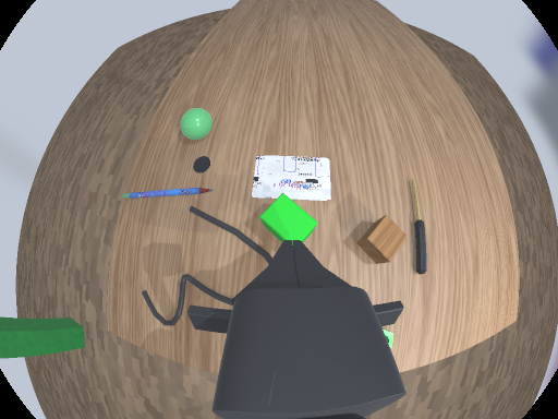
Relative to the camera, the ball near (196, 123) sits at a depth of 21 cm.
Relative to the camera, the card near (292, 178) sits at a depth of 22 cm.
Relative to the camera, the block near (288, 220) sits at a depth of 16 cm.
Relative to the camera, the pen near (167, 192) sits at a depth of 22 cm.
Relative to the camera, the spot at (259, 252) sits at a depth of 19 cm.
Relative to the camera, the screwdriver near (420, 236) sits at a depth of 18 cm.
